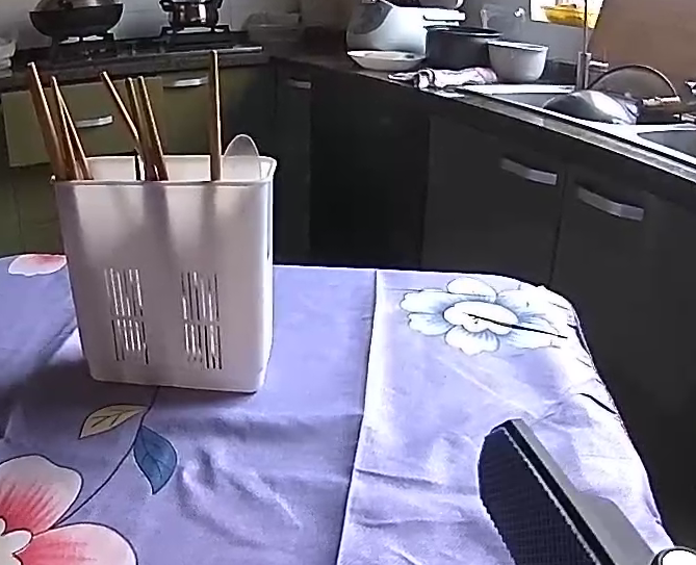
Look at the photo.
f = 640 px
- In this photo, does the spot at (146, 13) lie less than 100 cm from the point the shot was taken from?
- nope
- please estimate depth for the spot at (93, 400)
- ~42.5 cm
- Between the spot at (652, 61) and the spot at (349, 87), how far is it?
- ~75.5 cm
